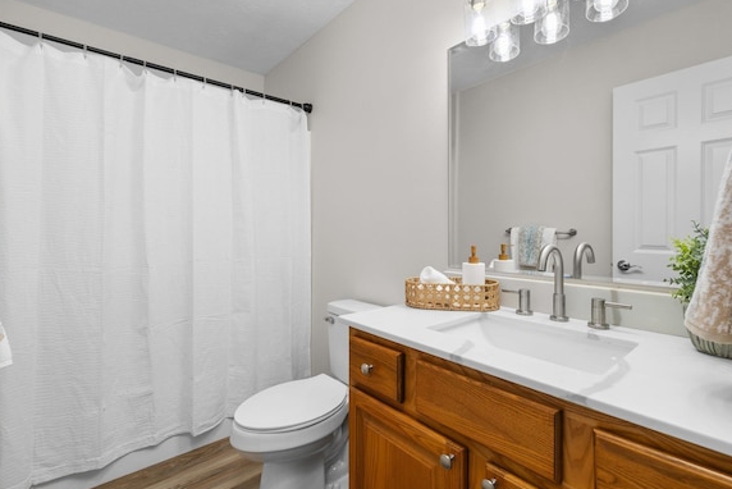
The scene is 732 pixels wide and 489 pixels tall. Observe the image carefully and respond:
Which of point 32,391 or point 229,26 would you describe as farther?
point 229,26

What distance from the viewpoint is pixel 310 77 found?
2.35 metres

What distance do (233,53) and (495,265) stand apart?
2230 millimetres

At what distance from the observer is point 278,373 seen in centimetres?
223

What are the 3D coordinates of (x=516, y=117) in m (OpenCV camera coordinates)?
(0.55, -0.47, 1.34)

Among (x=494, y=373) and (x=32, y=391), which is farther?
(x=32, y=391)

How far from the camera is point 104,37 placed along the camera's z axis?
2.17 m

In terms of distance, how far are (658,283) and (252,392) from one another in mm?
1988

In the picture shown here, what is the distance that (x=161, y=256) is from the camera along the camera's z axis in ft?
6.03

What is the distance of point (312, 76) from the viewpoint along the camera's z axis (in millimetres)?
2324

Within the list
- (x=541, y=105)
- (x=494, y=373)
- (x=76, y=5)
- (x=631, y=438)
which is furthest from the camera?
(x=76, y=5)

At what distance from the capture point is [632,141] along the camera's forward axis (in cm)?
105

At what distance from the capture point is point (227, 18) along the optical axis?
209 centimetres

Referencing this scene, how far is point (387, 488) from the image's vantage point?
1.07m

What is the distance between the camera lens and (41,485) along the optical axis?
160cm

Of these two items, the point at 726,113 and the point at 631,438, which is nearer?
the point at 631,438

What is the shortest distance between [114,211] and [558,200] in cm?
188

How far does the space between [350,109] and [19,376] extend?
1.90m

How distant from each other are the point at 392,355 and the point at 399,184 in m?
0.94

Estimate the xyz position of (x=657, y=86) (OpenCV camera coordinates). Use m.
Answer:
(0.81, -0.44, 1.00)

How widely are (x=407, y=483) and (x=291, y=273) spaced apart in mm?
1462

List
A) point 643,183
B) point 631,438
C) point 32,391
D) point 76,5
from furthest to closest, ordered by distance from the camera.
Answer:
point 76,5 → point 32,391 → point 643,183 → point 631,438

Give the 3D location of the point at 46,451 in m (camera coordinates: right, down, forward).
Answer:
(-1.35, 0.88, 1.60)
